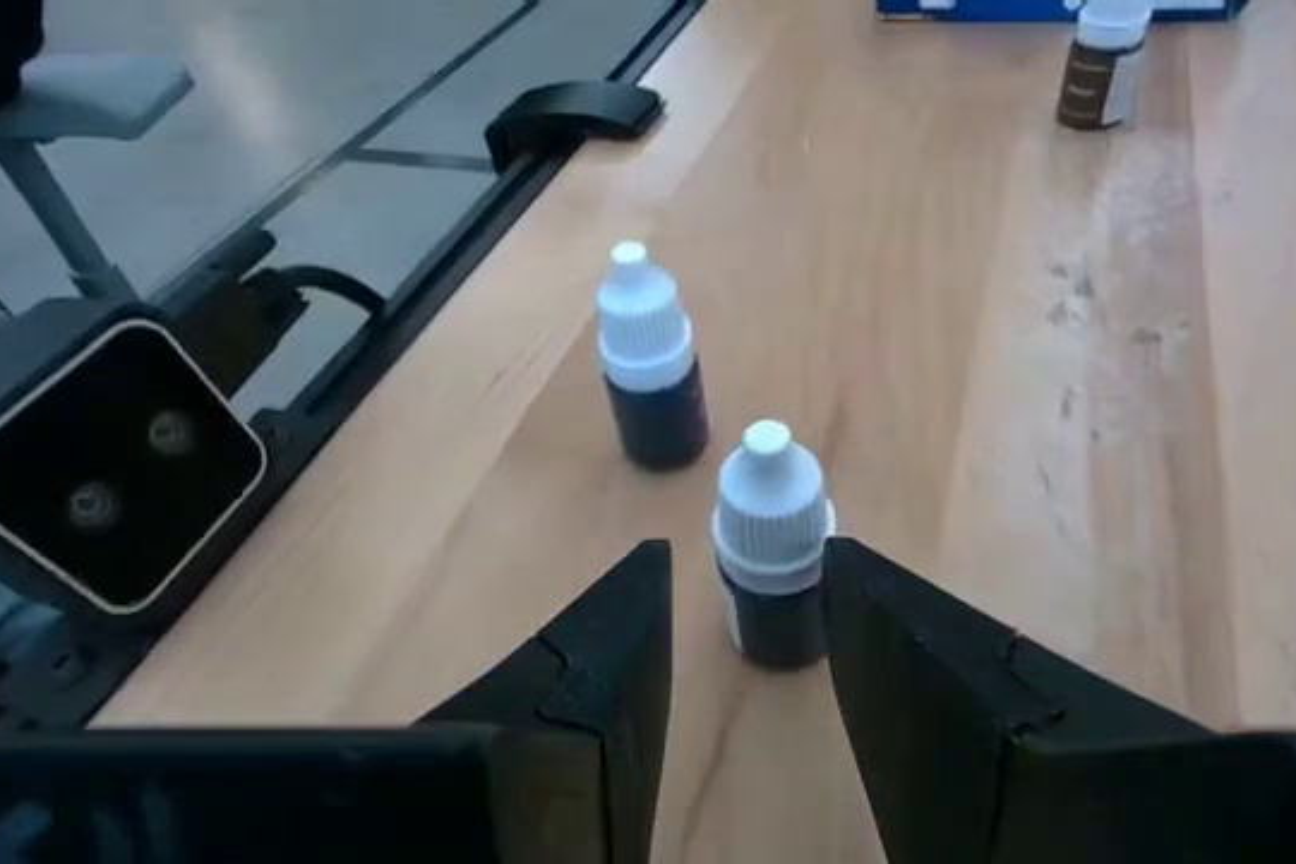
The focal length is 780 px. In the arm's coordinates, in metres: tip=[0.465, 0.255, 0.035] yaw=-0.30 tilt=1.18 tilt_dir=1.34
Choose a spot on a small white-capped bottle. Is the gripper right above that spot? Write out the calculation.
Small white-capped bottle: at (774, 577)
Going straight down, the gripper lands at: (742, 566)
Gap right in the image: about 0.004 m
Gap up in the image: about -0.001 m
Image right, in the arm's axes = (cos(yaw), sin(yaw)) = (cos(-0.30), sin(-0.30)) = (0.955, -0.296)
Image up, in the arm's axes = (-sin(yaw), cos(yaw)) = (0.296, 0.955)
Move = gap right * image right + gap up * image up = 0.004 * (0.955, -0.296) + (-0.001) * (0.296, 0.955) = (0.004, -0.002) m
Target = tip + move = (0.465, 0.255) + (0.004, -0.002) = (0.469, 0.253) m
Length of the move = sqrt(0.004^2 + (-0.002)^2) = 0.004 m
Lined up (within 0.02 m)? 0.004 < 0.02, so yes
